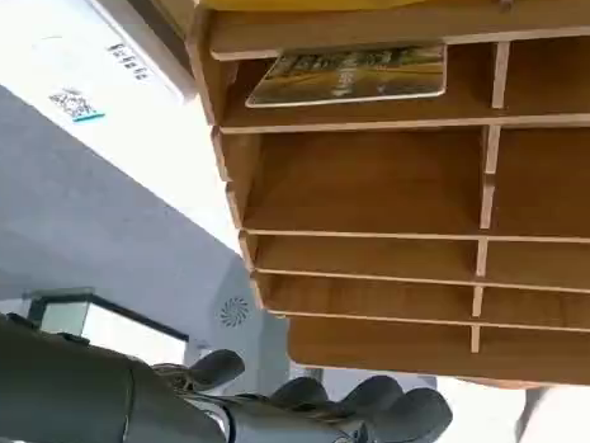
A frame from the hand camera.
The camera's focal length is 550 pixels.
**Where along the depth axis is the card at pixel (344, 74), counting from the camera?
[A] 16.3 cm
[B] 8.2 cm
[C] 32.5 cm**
A

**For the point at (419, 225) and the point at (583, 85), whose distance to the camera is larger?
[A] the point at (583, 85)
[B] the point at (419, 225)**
B

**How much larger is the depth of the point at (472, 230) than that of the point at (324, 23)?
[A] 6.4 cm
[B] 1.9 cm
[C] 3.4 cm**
C

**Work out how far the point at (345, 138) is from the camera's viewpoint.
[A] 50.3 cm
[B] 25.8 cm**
B

